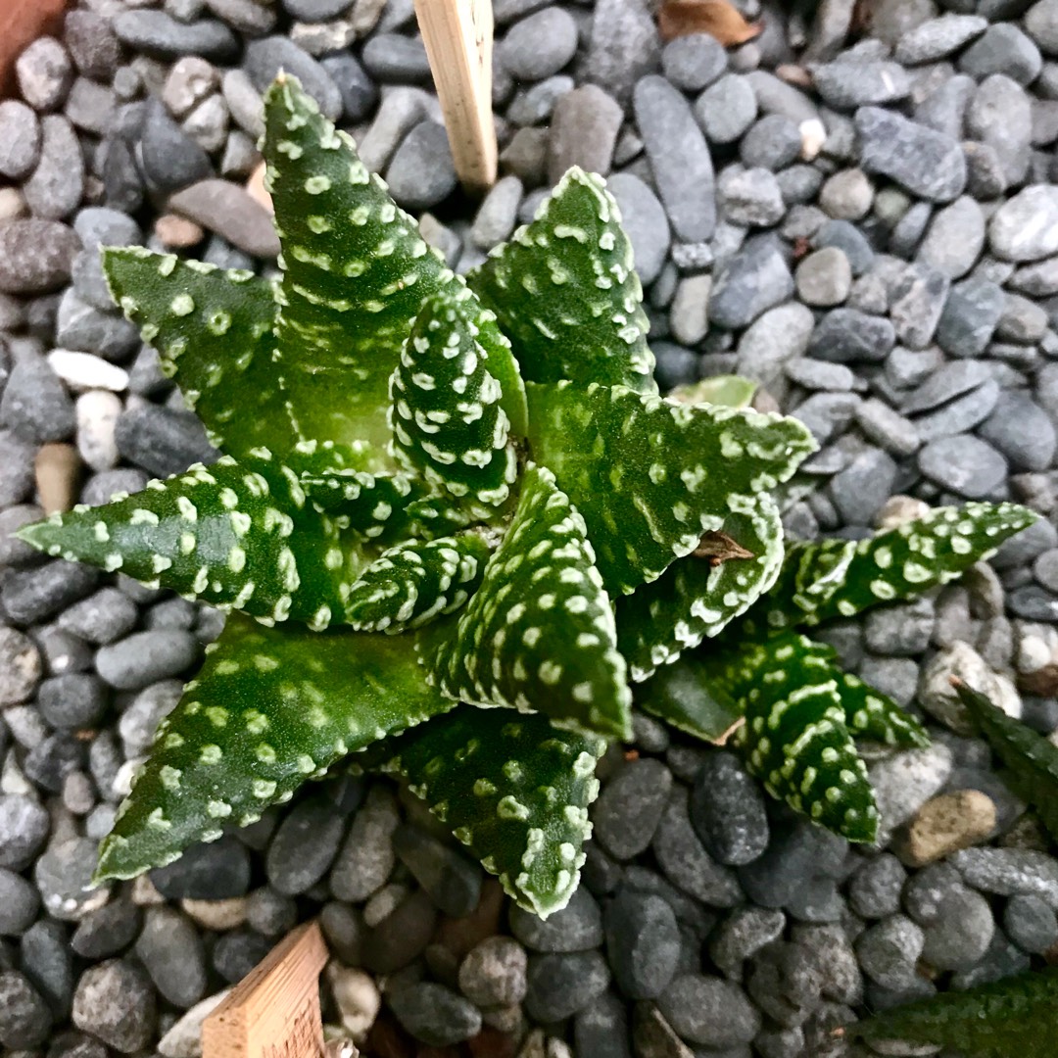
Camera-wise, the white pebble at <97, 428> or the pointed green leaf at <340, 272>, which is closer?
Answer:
The pointed green leaf
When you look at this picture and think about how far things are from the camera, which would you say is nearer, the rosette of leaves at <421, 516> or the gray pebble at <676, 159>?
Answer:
The rosette of leaves
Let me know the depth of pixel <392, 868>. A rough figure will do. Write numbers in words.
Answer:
One hundred fifty-seven millimetres
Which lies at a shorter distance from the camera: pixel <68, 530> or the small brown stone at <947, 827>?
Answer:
Pixel <68, 530>
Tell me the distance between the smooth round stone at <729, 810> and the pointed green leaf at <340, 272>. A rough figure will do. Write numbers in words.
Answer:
Seventy-one millimetres
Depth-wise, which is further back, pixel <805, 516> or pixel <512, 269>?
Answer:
Pixel <805, 516>
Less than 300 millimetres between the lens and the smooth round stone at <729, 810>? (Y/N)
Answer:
Y
